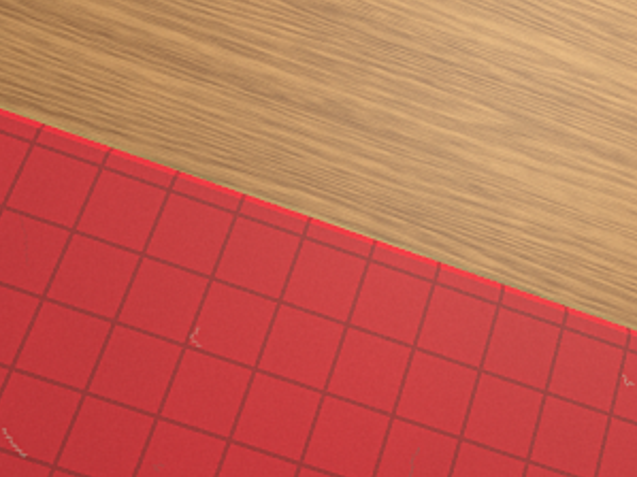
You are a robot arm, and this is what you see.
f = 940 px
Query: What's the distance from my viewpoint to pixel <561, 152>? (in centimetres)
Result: 120.4cm or so.
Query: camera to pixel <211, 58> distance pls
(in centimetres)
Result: Estimated at 120.0cm.
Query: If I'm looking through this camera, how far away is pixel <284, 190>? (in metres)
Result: Approximately 1.162m.
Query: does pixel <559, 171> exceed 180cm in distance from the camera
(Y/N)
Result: N.
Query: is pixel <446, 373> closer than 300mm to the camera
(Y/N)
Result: Y.
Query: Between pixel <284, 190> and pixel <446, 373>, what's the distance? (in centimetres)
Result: I get 96.6cm.
